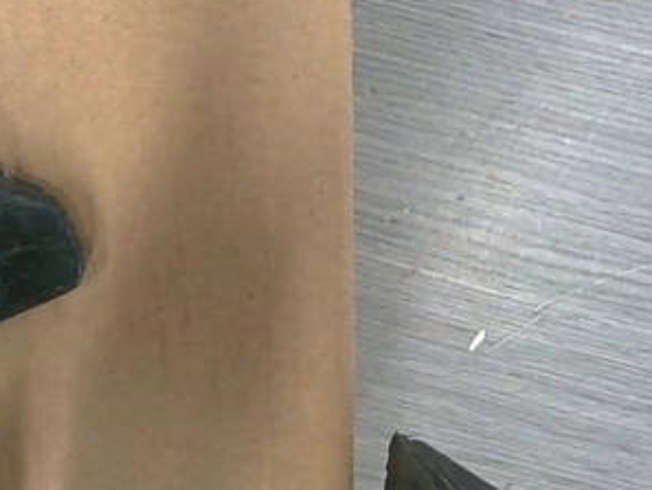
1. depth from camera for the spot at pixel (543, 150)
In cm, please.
29.9 centimeters
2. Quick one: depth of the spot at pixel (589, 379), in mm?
319 millimeters
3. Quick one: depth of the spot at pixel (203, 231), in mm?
117 millimeters
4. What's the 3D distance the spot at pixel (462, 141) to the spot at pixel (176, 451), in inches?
7.7 inches
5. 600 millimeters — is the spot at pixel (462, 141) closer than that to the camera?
Yep
